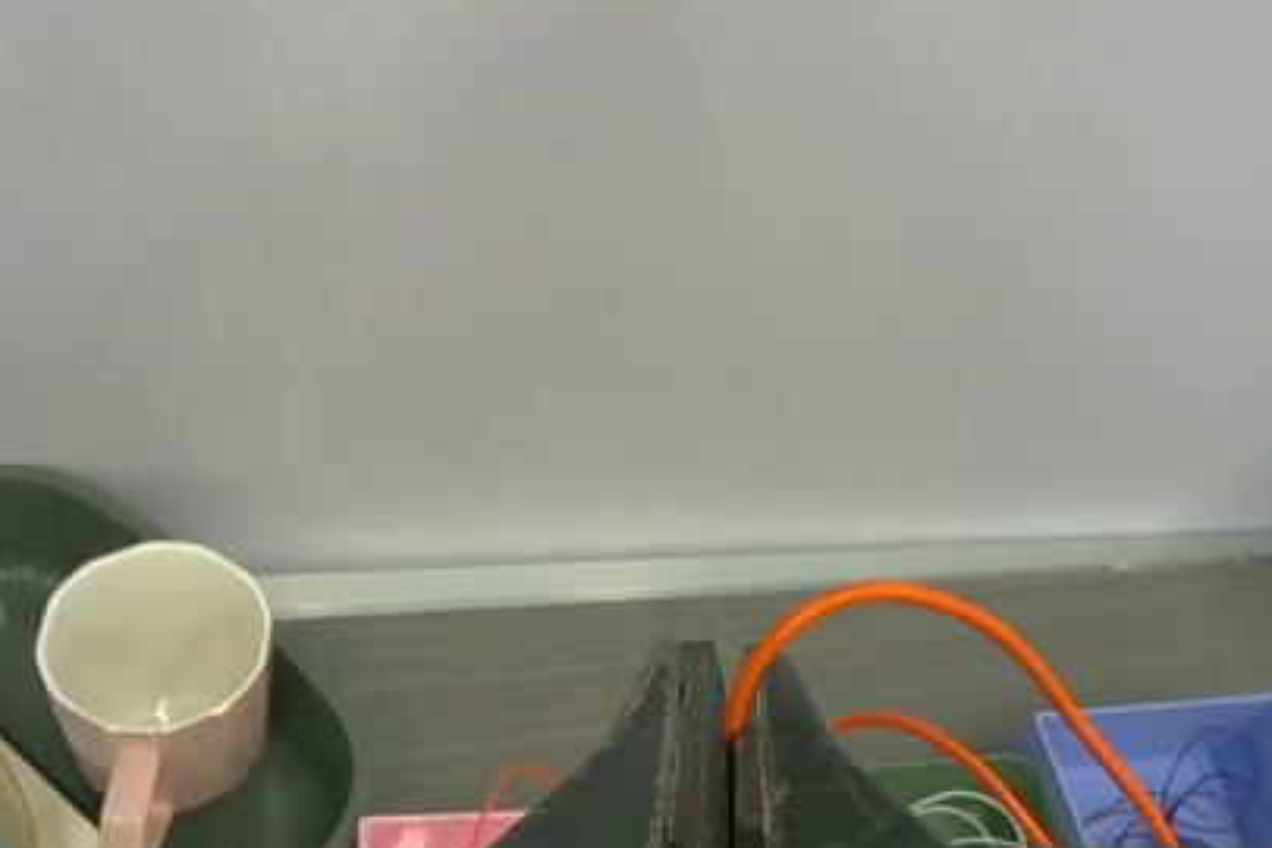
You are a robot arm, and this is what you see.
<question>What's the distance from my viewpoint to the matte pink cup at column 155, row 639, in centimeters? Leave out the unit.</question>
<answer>51.9</answer>
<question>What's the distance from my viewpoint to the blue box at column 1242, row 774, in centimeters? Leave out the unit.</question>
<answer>70.8</answer>
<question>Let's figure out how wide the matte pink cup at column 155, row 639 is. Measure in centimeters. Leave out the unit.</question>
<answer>8.0</answer>
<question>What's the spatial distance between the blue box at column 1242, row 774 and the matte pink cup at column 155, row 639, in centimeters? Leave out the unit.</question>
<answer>57.5</answer>
